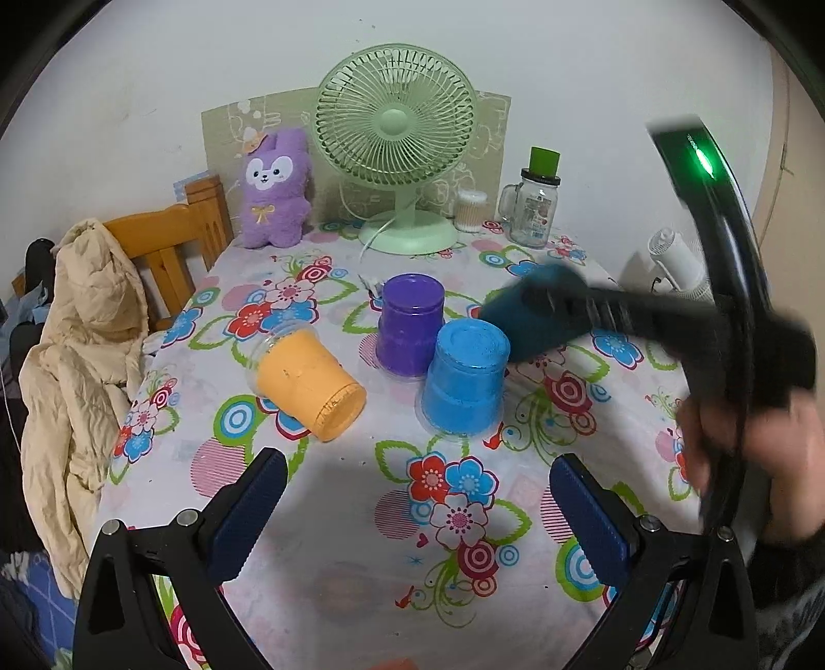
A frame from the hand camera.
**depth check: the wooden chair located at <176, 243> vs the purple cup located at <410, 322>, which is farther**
the wooden chair

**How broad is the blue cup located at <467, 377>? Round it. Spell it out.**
six centimetres

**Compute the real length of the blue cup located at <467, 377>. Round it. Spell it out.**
nine centimetres

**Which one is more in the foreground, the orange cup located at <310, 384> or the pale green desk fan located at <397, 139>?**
the orange cup

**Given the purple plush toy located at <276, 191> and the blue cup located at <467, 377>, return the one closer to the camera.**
the blue cup

